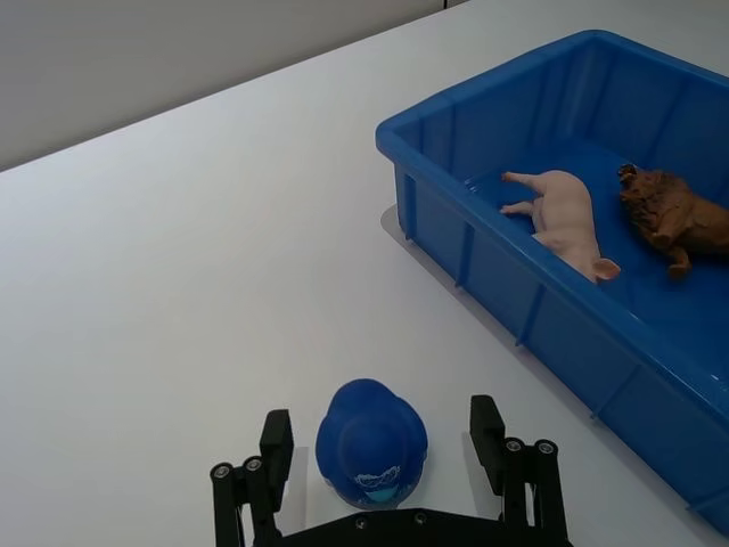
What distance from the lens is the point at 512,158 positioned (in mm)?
313

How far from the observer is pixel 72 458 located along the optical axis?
8.37 inches

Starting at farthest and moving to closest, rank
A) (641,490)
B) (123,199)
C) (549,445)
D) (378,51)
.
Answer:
1. (378,51)
2. (123,199)
3. (641,490)
4. (549,445)

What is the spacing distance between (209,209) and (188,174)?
0.148 feet

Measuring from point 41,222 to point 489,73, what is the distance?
1.041 ft

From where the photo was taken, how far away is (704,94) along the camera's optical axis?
247 millimetres

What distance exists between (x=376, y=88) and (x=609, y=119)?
0.635ft

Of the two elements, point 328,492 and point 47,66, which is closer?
point 328,492

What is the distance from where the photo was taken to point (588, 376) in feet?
0.64

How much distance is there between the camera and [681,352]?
5.65 inches

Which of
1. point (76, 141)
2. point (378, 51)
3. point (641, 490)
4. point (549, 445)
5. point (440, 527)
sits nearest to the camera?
point (440, 527)

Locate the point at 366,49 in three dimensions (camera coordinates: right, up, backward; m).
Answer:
(0.000, 0.218, -0.447)

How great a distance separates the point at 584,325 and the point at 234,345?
17.5 cm

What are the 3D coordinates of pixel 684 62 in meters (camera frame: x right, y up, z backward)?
(0.182, 0.118, -0.255)

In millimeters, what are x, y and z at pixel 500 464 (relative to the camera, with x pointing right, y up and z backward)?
(46, -68, -154)

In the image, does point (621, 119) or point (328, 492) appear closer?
point (328, 492)

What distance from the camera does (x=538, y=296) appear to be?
19.3cm

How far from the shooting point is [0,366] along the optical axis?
0.804 ft

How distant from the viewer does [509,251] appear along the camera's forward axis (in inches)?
7.18

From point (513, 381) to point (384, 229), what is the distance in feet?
0.41

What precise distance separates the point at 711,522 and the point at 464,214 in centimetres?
15.6

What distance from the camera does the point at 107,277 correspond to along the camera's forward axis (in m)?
0.28
